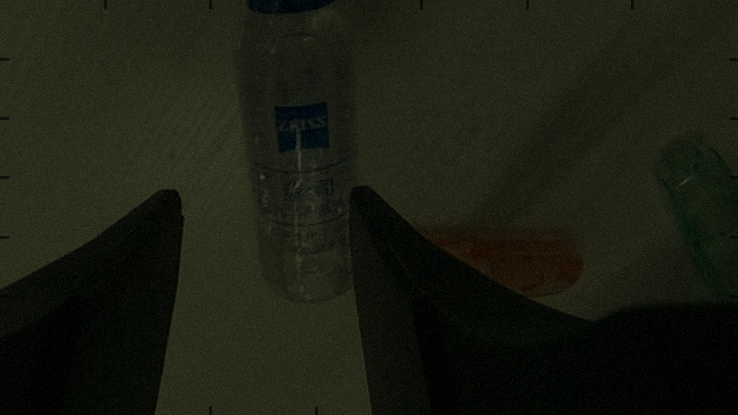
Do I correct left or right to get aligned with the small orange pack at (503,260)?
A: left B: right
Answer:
B
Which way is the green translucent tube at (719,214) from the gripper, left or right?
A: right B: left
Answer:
A
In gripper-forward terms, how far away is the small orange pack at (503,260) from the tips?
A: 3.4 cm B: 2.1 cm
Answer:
B
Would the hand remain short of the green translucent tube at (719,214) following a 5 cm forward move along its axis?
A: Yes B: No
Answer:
B
